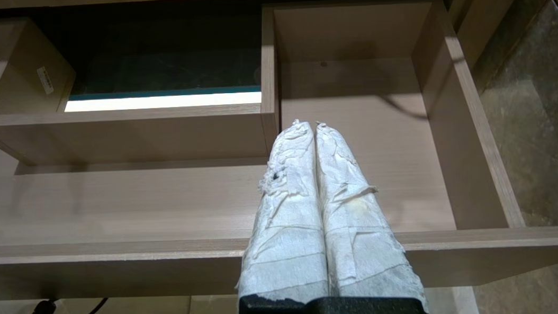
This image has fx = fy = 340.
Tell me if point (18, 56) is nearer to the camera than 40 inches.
yes
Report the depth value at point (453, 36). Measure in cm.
48.3 centimetres or so.
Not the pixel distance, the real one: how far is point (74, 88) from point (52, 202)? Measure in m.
Straight line: 0.264 metres.
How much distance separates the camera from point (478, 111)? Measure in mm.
423 millimetres or so.
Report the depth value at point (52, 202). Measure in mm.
The camera is 529 millimetres from point (52, 202).
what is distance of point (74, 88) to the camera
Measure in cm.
Roughly 68.3 centimetres from the viewpoint.
